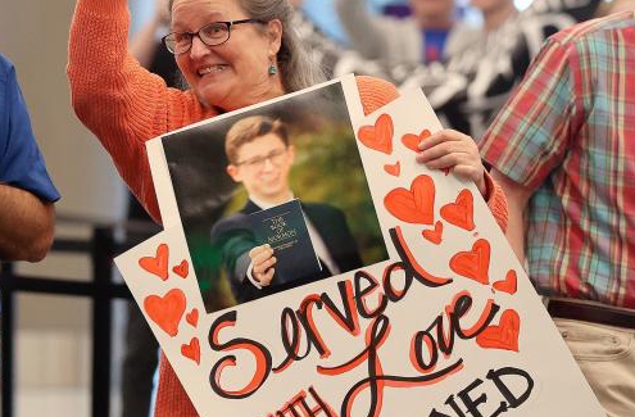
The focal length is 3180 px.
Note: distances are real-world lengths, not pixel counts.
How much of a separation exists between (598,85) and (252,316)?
1.75 m

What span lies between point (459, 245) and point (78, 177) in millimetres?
13419

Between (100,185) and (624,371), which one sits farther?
(100,185)

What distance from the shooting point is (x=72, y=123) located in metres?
19.3

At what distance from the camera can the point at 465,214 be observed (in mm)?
6155

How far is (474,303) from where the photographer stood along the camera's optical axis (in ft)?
20.0

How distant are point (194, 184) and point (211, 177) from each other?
35mm

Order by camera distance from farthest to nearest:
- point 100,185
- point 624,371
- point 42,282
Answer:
point 100,185 → point 42,282 → point 624,371

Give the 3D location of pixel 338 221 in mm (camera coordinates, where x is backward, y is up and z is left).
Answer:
(-6047, -24, -39)

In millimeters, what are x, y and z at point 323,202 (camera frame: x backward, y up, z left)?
(-6046, 12, -12)

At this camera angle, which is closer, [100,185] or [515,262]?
[515,262]

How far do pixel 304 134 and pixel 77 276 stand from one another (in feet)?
42.2

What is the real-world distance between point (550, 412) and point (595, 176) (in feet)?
4.60

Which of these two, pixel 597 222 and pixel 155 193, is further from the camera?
pixel 597 222

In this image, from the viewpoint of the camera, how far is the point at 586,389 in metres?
6.12

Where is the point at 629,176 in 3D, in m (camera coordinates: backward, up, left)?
(-7.34, 0.07, -0.72)

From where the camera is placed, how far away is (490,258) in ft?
20.1

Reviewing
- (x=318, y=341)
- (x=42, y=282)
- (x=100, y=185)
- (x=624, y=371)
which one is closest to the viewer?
(x=318, y=341)

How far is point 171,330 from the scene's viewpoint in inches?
234

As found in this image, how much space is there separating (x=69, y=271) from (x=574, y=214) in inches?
473

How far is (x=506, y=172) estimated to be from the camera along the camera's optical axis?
7.36m

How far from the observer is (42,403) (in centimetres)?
1828

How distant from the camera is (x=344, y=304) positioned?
6.00 meters
